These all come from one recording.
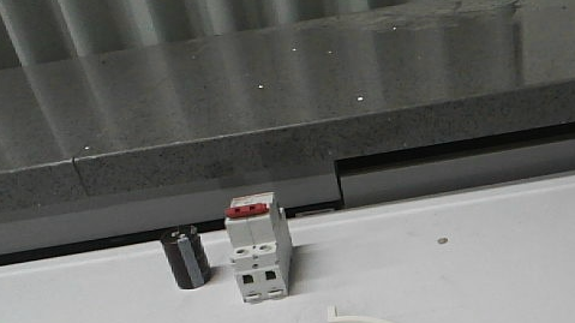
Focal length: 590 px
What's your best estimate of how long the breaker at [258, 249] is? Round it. Approx. 8 cm.
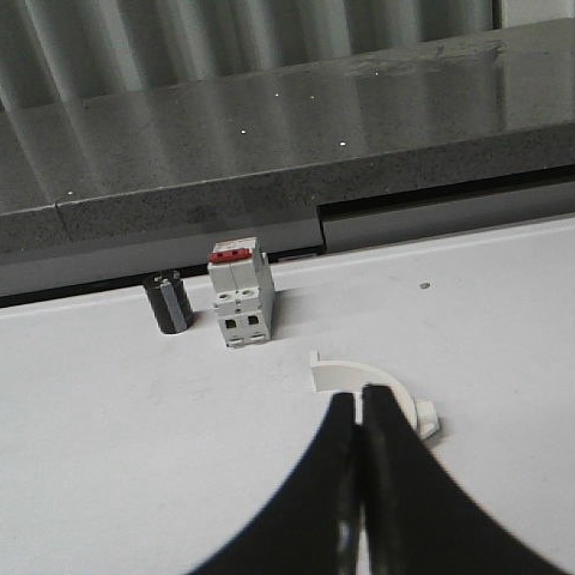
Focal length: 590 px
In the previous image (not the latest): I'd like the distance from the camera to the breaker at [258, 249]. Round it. Approx. 45 cm.
